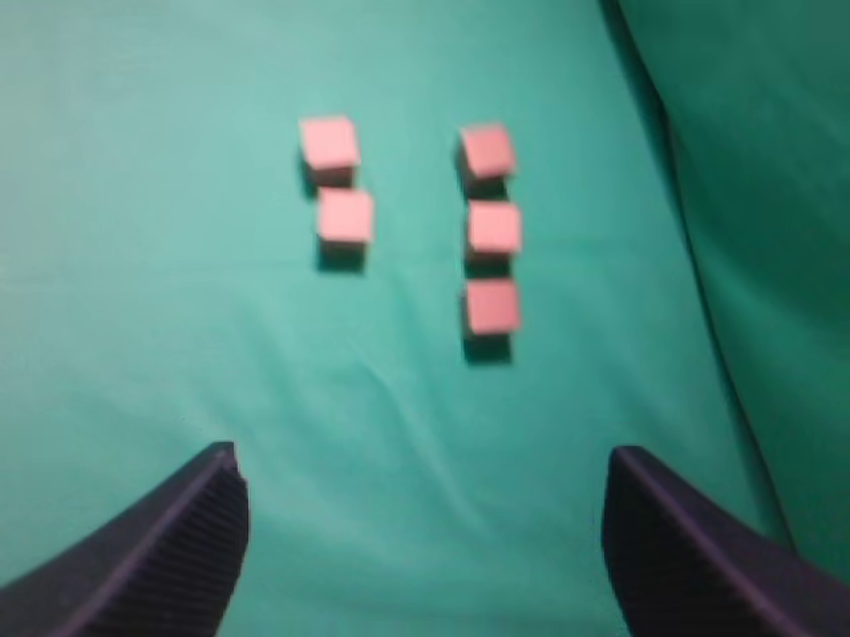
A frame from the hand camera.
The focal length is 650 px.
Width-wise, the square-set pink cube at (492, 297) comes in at 3.3 cm.
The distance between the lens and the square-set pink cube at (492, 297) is 39.9 cm.
